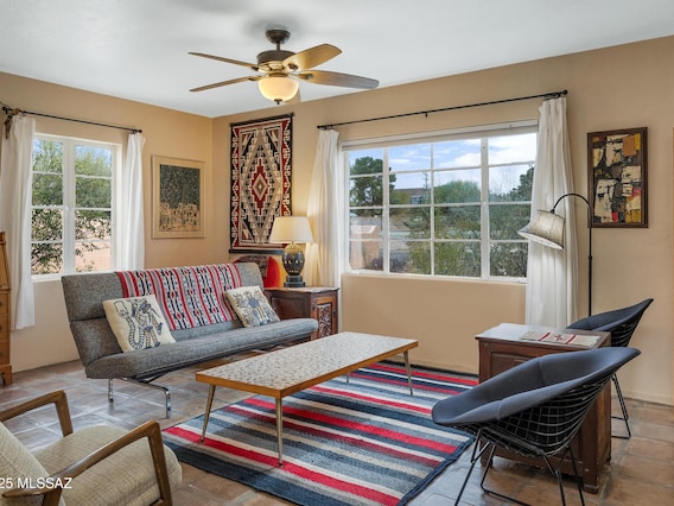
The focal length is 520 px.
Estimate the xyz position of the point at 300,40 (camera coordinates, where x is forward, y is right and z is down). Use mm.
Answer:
(3814, -262, -1542)

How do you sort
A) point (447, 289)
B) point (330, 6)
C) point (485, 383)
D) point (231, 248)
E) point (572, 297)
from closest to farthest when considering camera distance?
point (485, 383) → point (330, 6) → point (572, 297) → point (447, 289) → point (231, 248)

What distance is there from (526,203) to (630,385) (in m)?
1.59

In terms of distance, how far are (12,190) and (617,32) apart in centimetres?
494

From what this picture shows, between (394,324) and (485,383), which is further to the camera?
(394,324)

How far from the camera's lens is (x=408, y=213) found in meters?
4.99

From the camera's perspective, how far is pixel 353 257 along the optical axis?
5361 mm

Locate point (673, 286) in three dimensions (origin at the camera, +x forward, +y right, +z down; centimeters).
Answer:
(352, 231, 23)

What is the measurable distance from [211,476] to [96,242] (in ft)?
11.5

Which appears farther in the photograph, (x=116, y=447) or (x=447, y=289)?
(x=447, y=289)

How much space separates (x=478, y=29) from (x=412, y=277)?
7.28ft

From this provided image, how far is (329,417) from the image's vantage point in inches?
135

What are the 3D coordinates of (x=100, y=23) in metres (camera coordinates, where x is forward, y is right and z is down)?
(3.50, -1.56, -1.52)

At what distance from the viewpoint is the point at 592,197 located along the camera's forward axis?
3.93 m

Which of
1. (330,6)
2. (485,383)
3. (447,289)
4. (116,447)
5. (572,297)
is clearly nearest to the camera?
(116,447)

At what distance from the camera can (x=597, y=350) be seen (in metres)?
2.20

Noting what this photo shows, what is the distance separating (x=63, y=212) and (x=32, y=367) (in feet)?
4.82

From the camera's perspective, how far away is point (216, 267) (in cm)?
479

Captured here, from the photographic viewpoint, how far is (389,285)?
4985 millimetres

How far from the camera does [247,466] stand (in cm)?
273

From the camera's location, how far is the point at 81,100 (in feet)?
16.9

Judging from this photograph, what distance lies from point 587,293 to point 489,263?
0.85 meters
